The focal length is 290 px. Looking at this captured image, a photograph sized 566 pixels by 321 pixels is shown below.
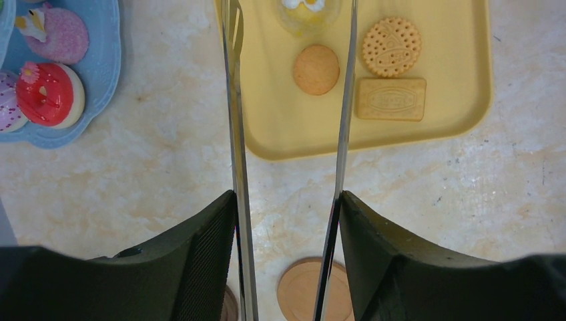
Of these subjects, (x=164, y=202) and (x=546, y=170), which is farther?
(x=164, y=202)

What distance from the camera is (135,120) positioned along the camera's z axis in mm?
313

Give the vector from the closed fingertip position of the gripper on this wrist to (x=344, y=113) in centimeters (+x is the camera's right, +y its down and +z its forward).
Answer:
(5.2, -6.2, 11.3)

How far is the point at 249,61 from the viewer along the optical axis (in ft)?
0.902

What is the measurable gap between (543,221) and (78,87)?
46.6 cm

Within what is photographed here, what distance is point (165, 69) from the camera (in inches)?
11.64

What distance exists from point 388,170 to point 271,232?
0.135m

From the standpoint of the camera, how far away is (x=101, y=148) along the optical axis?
12.88 inches

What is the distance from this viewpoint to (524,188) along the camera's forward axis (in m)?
0.252

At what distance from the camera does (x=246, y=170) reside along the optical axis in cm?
29.8

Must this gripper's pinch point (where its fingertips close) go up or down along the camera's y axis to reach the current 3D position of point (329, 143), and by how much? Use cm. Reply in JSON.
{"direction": "up", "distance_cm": 3.5}

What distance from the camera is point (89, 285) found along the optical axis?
4.3 cm

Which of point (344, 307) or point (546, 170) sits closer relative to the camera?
point (546, 170)

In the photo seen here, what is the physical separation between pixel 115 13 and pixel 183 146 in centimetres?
14.0

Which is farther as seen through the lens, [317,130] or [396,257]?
[317,130]

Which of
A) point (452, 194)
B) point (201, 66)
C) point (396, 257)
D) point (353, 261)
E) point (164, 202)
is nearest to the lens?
point (396, 257)

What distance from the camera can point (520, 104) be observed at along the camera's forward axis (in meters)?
0.241

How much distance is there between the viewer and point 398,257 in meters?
0.071

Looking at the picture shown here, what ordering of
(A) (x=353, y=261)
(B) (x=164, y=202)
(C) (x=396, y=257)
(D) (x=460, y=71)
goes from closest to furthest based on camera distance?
(C) (x=396, y=257) < (A) (x=353, y=261) < (D) (x=460, y=71) < (B) (x=164, y=202)

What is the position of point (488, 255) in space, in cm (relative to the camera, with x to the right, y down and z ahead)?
(18.9, 8.9, 26.8)

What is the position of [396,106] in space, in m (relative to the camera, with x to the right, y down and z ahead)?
(0.094, -0.047, 0.249)

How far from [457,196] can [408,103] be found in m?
0.099

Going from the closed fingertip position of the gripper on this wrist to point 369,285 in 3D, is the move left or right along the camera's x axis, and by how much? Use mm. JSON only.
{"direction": "right", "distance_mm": 27}

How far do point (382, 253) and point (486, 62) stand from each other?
22.7 cm

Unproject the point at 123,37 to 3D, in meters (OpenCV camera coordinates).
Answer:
(-0.171, -0.128, 0.298)

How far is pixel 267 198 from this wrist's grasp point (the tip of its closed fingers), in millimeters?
154

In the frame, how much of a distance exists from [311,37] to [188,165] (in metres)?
0.180
